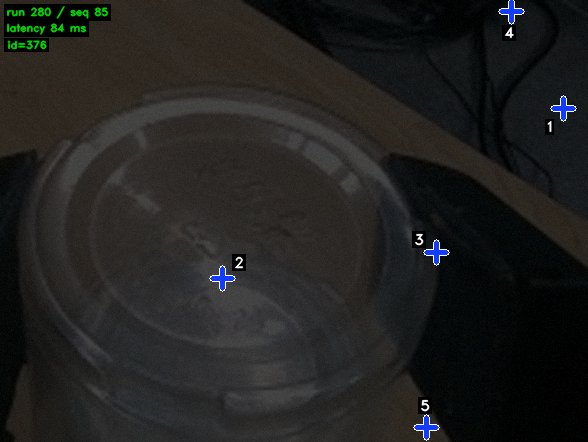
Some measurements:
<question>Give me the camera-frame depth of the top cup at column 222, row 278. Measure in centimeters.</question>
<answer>8.5 centimeters.</answer>
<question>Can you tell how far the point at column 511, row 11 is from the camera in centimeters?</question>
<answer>179.1 centimeters.</answer>
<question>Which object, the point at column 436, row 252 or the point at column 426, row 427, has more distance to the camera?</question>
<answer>The point at column 426, row 427.</answer>
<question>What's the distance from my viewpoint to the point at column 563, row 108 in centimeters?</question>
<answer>155.1 centimeters.</answer>
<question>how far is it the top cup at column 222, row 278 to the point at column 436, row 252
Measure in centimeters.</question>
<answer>2.6 centimeters.</answer>
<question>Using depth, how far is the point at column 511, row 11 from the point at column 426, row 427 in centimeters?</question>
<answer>163.7 centimeters.</answer>
